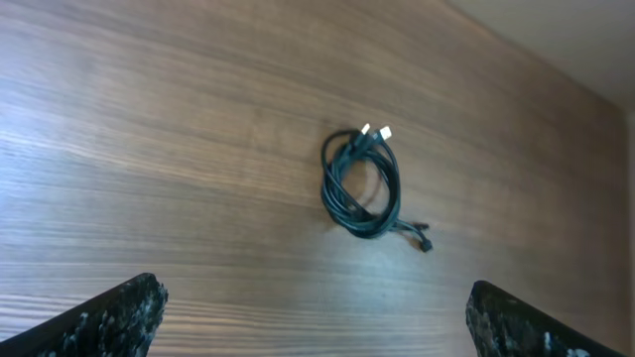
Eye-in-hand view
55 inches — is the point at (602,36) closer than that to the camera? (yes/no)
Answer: yes
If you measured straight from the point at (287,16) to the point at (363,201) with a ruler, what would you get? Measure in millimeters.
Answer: 259 millimeters
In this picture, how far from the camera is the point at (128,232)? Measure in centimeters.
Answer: 31.0 centimeters
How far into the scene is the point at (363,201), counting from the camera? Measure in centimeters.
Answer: 43.5 centimeters
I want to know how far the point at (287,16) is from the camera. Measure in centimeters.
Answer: 40.7 centimeters
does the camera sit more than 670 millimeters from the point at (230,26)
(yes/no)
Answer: no
